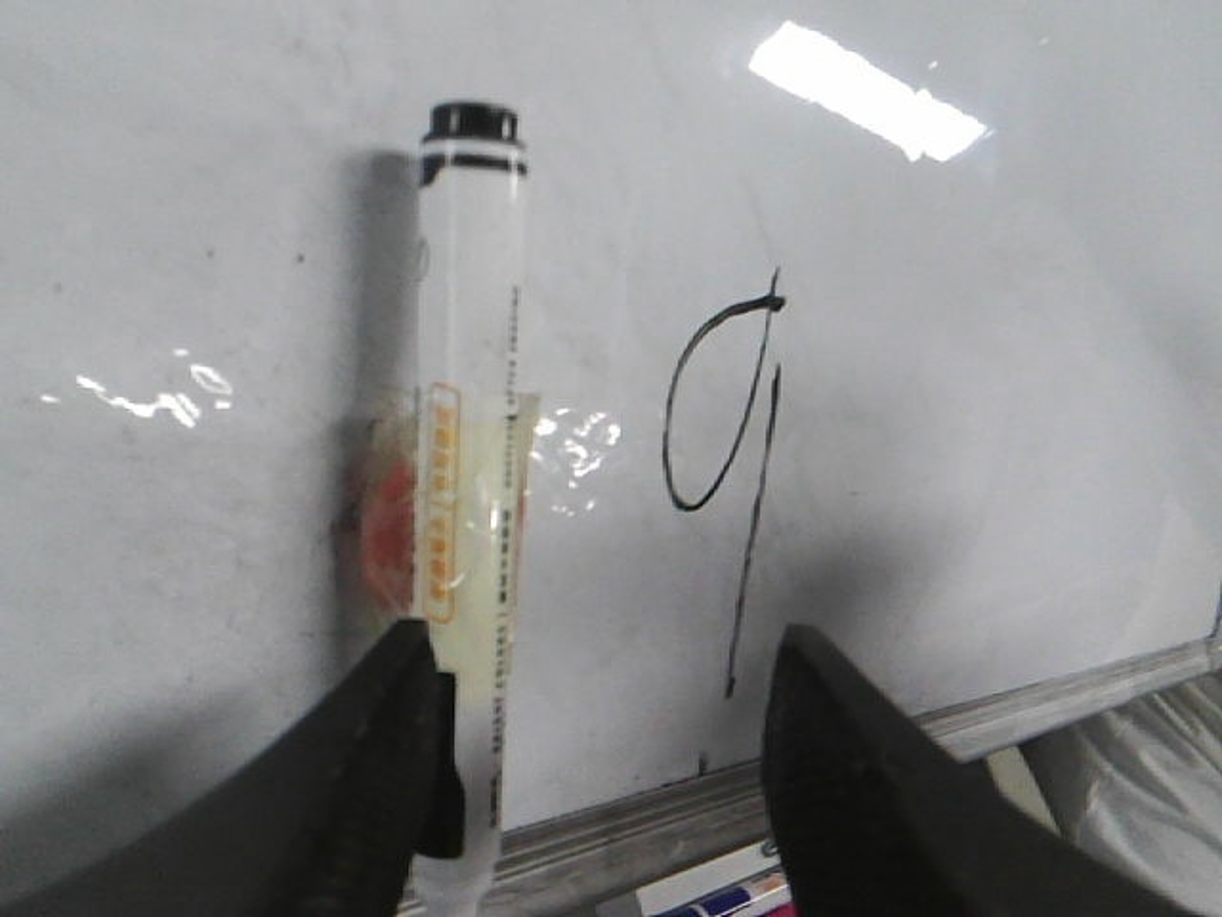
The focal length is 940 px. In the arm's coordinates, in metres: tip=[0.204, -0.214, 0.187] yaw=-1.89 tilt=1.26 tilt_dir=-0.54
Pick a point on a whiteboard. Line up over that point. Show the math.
Whiteboard: pixel (990, 511)
Going straight down, the gripper lands at: (466, 798)
Offset right in the picture ~ 0.157 m
Offset up in the picture ~ 0.130 m
Picture right, in the arm's axes = (cos(yaw), sin(yaw)) = (cos(-1.89), sin(-1.89)) = (-0.314, -0.949)
Picture up, in the arm's axes = (-sin(yaw), cos(yaw)) = (0.949, -0.314)
Move = offset right * picture right + offset up * picture up = 0.157 * (-0.314, -0.949) + 0.130 * (0.949, -0.314) = (0.074, -0.190) m
New position = tip + move = (0.204, -0.214) + (0.074, -0.190) = (0.278, -0.404) m
Distance to move = sqrt(0.074**2 + (-0.190)**2) = 0.204 m
Lined up before the move (within 0.02 m)? 0.204 >= 0.02, so no
